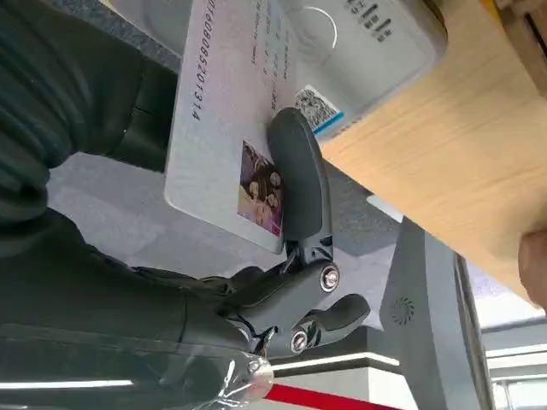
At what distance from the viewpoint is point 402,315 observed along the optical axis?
1210 mm

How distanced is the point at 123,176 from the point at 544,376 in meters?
3.847

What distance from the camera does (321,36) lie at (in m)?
0.149

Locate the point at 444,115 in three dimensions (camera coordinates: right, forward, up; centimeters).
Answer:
(10.1, 21.1, 5.3)

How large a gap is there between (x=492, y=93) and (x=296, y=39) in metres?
0.120

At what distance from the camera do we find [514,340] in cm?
299.7

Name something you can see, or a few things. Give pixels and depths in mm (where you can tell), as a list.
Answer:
- pale ID card [226,112]
- sensor [354,43]: 150 mm

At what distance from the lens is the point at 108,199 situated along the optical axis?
1862 millimetres

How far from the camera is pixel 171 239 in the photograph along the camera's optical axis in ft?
7.132

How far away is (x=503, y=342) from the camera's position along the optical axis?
303.9cm

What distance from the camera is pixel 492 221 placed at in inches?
11.58

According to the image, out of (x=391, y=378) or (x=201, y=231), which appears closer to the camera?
(x=201, y=231)

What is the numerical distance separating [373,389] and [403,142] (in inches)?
131.94

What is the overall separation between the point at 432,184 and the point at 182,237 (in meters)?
1.987

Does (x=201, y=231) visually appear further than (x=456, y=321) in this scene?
Yes

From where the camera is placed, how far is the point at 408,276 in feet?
4.128

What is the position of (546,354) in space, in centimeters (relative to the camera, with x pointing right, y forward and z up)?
(246.3, 309.6, -135.8)

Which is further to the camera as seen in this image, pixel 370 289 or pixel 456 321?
pixel 370 289
